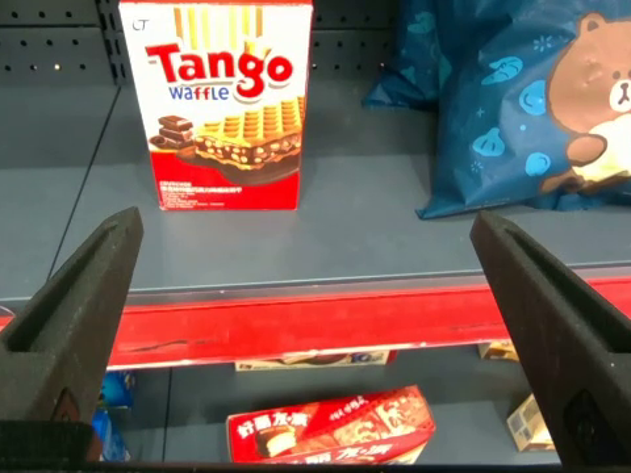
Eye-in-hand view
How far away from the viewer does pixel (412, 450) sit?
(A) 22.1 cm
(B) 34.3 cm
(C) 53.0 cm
C
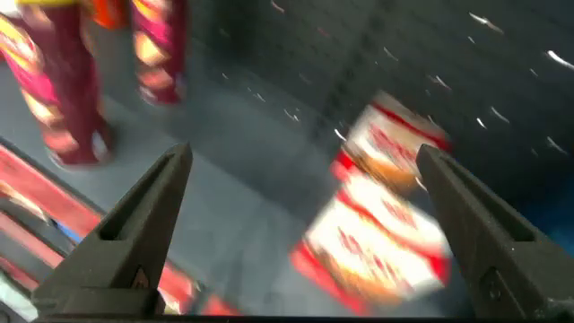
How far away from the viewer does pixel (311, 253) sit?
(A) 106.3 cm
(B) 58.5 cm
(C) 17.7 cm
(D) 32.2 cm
D
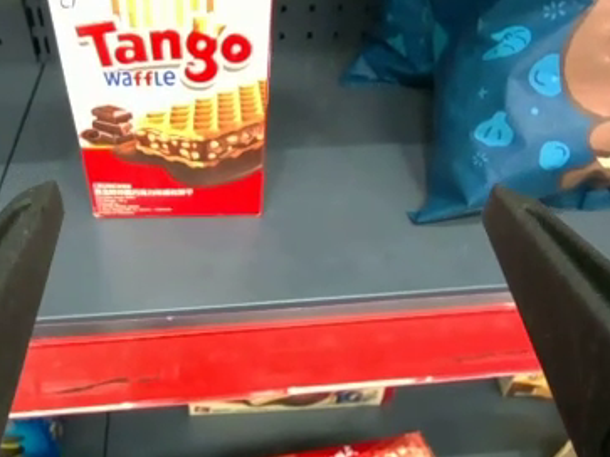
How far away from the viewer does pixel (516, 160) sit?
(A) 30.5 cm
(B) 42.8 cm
A
